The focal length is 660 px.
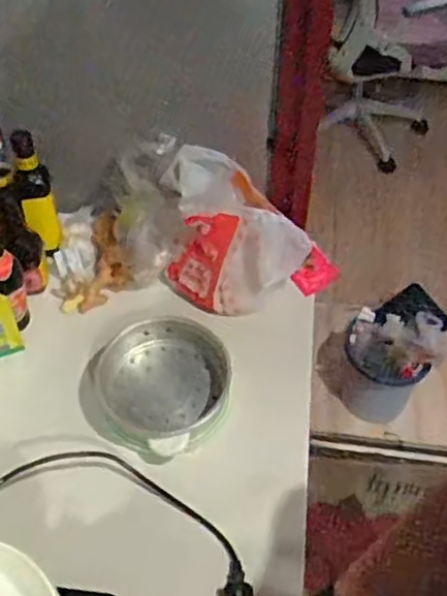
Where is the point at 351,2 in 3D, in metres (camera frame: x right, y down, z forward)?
(0.354, -0.815, 1.751)

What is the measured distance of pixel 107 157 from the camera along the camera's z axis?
1.180 metres

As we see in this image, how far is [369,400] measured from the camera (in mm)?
1939

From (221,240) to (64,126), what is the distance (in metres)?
0.374

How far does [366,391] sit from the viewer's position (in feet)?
6.321

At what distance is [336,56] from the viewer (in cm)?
203.6

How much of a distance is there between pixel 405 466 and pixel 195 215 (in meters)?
1.005

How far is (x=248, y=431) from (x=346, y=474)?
0.725 meters

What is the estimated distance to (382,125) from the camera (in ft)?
7.750

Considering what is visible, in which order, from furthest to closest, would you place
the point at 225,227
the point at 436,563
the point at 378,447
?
the point at 378,447 → the point at 225,227 → the point at 436,563

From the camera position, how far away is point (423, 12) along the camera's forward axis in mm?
1862

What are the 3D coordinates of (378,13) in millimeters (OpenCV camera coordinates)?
(445, -813, 1822)

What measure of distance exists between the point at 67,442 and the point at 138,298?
10.42 inches

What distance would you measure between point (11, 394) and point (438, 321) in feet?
3.359

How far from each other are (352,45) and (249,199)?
120.7 cm

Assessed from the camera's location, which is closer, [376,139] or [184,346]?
[184,346]

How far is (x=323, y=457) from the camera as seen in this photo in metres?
1.676

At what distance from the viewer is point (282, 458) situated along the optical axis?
102.0cm

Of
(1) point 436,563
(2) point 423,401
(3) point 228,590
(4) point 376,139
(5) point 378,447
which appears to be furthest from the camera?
(4) point 376,139

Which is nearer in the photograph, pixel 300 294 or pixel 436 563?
pixel 436 563

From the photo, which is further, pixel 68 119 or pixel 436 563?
pixel 68 119

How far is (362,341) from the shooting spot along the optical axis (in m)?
1.611

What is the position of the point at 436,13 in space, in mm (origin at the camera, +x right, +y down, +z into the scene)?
(640, -853, 1914)
